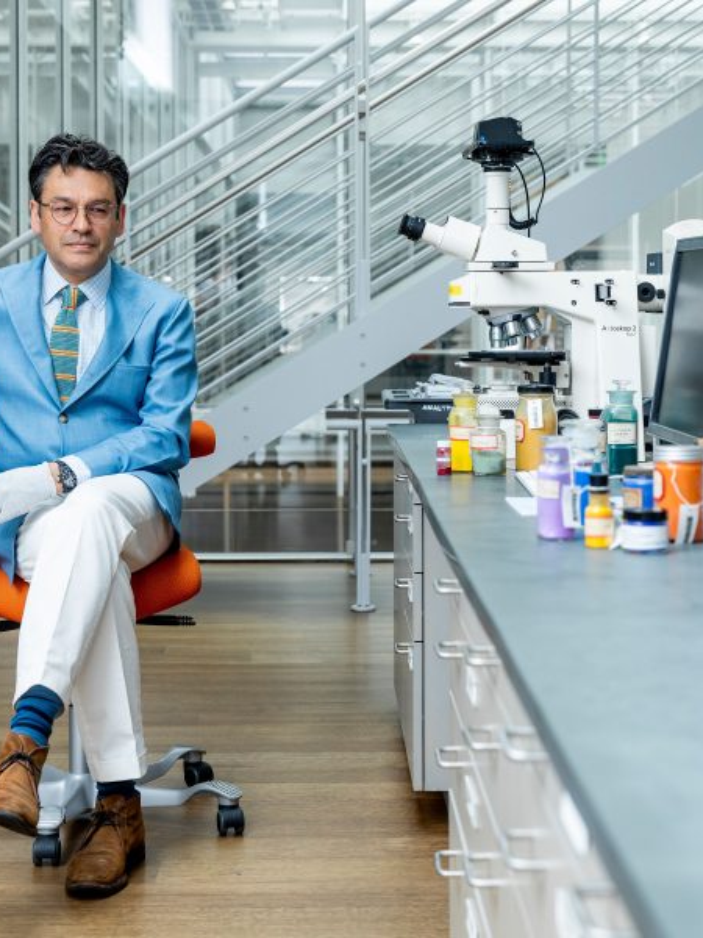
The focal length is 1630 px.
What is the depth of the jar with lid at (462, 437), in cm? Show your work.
Endpoints: (465, 391), (458, 473)
Actual span ≈ 14.6 cm
Span in pixels = √((465 - 458)² + (473 - 391)²) = 82 px
Depth = focal length · actual span / span in pixels = 1630 · 14.6 / 82 = 290.2 cm
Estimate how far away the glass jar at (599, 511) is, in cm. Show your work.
Endpoints: (599, 474), (599, 549)
Actual span ≈ 9.0 cm
Span in pixels = 549 - 474 = 75 px
Depth = focal length · actual span / span in pixels = 1630 · 9.0 / 75 = 195.6 cm
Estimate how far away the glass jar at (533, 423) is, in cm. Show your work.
Endpoints: (535, 385), (535, 469)
Actual span ≈ 14.9 cm
Span in pixels = 469 - 385 = 84 px
Depth = focal length · actual span / span in pixels = 1630 · 14.9 / 84 = 289.1 cm
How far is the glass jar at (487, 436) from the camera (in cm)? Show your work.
Endpoints: (486, 406), (489, 475)
Actual span ≈ 12.0 cm
Span in pixels = √((489 - 486)² + (475 - 406)²) = 69 px
Depth = focal length · actual span / span in pixels = 1630 · 12.0 / 69 = 283.5 cm
